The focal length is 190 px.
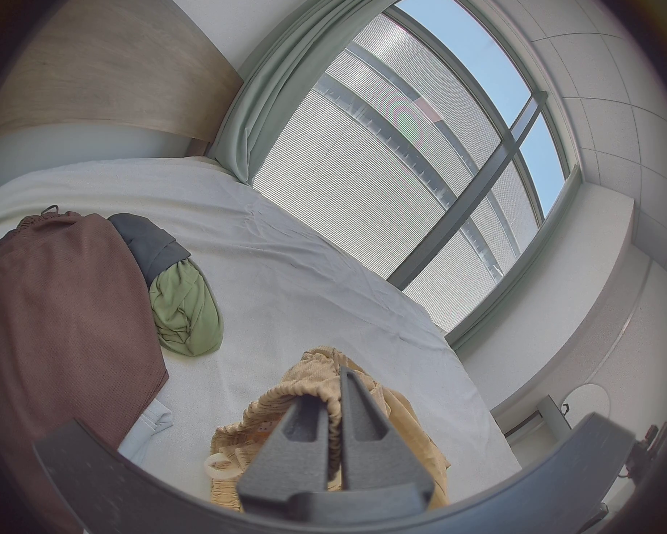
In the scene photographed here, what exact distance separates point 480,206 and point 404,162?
0.745 metres

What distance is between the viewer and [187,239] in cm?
32.2

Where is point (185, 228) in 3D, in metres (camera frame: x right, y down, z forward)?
(-0.324, -0.086, 0.340)

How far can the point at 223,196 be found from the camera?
619mm

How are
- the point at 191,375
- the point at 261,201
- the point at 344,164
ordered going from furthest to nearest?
the point at 344,164 → the point at 261,201 → the point at 191,375

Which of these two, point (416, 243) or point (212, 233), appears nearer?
point (212, 233)

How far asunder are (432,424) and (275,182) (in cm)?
130.8

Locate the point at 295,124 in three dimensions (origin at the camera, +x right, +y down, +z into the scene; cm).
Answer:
(-21.8, -82.8, 91.9)

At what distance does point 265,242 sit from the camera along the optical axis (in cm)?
56.4

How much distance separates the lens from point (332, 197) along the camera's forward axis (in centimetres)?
117.0

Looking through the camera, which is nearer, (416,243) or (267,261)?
(267,261)

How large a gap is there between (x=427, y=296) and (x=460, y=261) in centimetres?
42.7

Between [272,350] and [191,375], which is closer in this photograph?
[191,375]

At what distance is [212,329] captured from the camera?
0.215m

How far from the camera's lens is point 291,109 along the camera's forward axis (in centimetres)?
79.4

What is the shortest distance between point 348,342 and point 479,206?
5.038 feet

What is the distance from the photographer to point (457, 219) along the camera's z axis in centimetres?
123.4

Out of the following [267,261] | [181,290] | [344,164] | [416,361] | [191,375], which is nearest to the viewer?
[191,375]

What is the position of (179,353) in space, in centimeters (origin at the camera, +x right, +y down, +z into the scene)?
(-19.4, 10.8, 17.8)

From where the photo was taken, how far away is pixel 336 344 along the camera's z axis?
40.3 centimetres

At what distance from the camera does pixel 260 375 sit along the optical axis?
235 millimetres

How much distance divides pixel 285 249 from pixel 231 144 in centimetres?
68.0

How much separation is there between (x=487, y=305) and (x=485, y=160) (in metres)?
1.337
